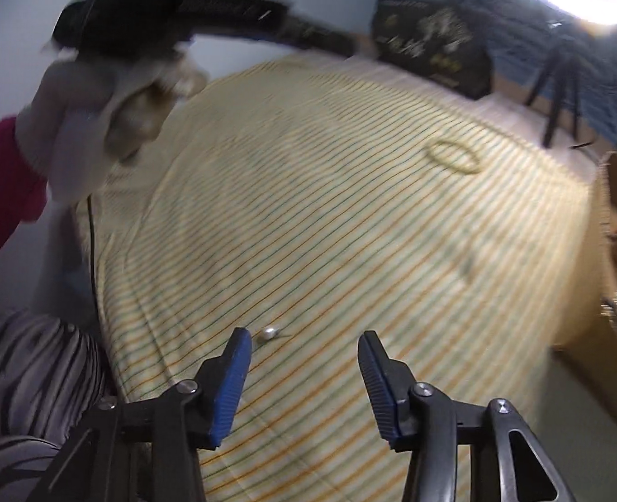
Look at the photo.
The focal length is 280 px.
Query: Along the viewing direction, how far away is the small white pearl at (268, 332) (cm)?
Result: From the lens, the small white pearl at (268, 332) is about 17.8 centimeters away.
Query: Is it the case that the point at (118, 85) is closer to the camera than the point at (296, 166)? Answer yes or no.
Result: Yes
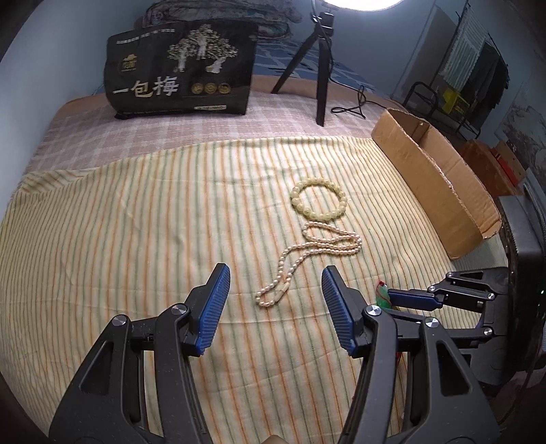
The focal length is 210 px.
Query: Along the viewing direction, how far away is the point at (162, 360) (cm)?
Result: From the lens, the point at (162, 360) is about 4.7 centimeters away.
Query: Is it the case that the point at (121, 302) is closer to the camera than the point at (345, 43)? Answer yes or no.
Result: Yes
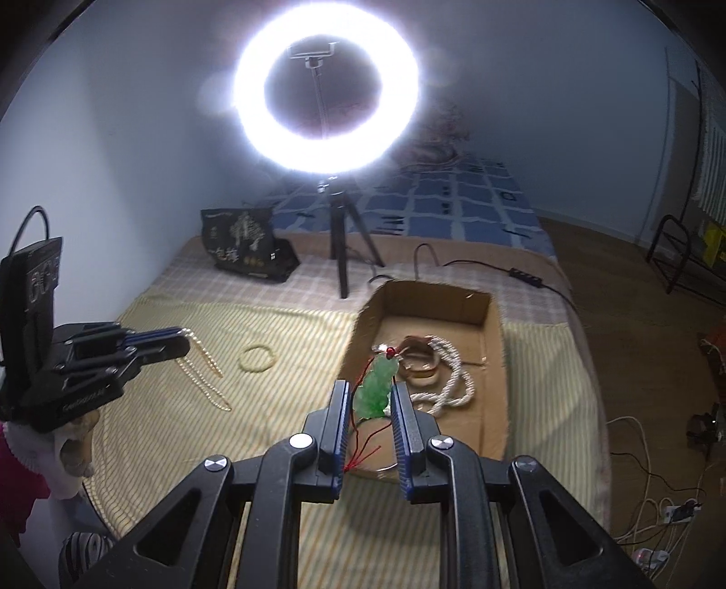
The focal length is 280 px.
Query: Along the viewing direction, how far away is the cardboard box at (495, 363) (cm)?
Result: From the lens, the cardboard box at (495, 363) is about 30.9 centimeters away.
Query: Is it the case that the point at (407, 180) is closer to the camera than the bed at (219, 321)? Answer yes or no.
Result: No
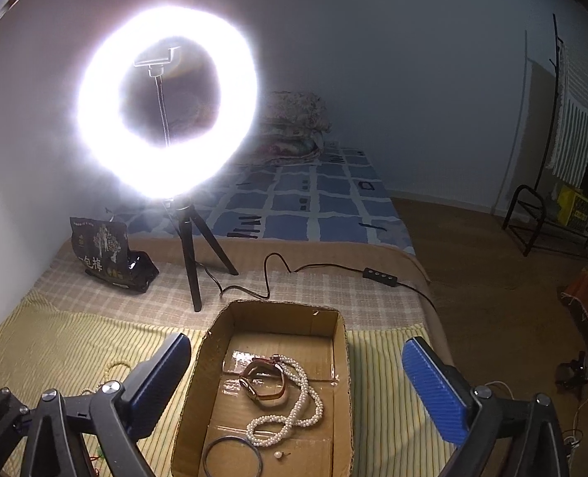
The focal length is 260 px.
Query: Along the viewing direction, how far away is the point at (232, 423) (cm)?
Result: From the lens, the point at (232, 423) is about 24.9 centimeters away.
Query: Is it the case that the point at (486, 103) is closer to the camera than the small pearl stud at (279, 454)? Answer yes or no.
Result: No
